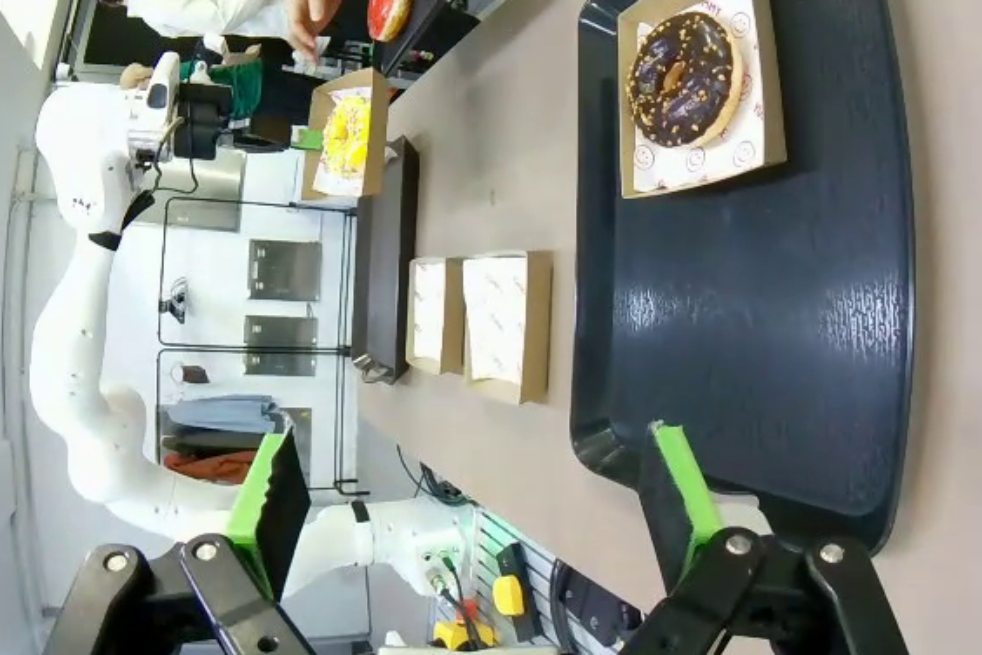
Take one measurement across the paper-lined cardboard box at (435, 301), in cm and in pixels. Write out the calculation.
Actual size ≈ 14.7 cm
Endpoints: (435, 258), (435, 373)
Apparent size = 373 − 258 = 115 px
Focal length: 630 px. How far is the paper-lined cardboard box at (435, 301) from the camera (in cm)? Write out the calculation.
Distance = focal length × actual size ÷ apparent size = 630 × 14.7 ÷ 115 = 80.5 cm
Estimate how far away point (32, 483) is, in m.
3.339
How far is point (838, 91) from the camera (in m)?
0.298
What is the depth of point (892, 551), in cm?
24.8
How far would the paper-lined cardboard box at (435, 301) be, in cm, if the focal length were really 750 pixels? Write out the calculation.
Distance = focal length × actual size ÷ apparent size = 750 × 14.7 ÷ 115 = 95.9 cm
